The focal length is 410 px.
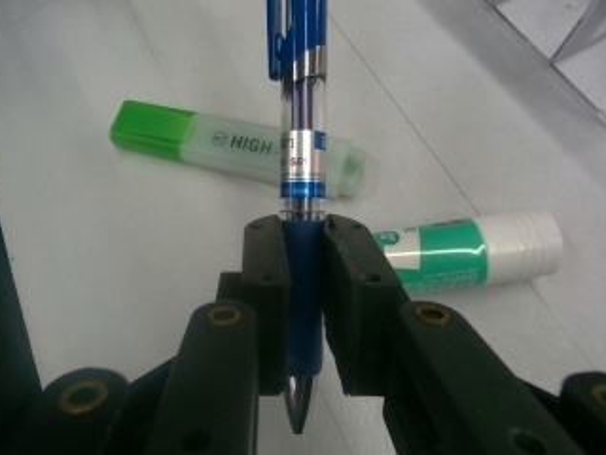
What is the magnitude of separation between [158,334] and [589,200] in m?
0.19

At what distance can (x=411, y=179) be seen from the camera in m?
0.18

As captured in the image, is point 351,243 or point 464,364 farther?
point 351,243

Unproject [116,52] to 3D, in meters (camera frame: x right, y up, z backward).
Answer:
(-0.104, 0.098, -0.220)

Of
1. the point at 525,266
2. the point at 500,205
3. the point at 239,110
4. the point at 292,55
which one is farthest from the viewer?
the point at 239,110

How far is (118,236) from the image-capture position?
0.610 ft

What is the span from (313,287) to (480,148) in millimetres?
125

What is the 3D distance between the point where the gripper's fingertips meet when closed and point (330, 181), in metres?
0.07

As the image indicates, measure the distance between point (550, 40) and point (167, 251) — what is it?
20.0cm

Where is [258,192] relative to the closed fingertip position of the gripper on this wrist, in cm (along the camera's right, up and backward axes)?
(-1.9, 2.2, -7.5)

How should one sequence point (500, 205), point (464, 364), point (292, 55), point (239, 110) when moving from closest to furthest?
point (464, 364), point (292, 55), point (500, 205), point (239, 110)

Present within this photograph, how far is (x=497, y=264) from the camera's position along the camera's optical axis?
14.8 cm

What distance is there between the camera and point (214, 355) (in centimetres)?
6.0

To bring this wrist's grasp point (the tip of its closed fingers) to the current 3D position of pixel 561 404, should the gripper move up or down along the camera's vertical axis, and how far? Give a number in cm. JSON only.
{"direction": "down", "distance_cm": 1.8}

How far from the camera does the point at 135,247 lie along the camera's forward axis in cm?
18.4

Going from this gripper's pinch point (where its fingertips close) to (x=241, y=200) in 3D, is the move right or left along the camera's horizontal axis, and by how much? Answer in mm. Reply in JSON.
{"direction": "left", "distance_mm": 27}

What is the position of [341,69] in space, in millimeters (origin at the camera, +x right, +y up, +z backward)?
(19, 78, -205)

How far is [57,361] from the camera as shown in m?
0.17

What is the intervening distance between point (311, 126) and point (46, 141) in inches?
7.07

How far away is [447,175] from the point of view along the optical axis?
0.18 metres

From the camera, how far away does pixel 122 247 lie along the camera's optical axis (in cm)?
18.4

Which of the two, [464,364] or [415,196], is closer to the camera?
[464,364]

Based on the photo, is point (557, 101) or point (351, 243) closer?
point (351, 243)

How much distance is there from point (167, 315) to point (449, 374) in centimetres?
14.1

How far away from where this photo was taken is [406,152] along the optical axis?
0.618ft

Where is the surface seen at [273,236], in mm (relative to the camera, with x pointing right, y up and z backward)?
(-7, -2, -93)
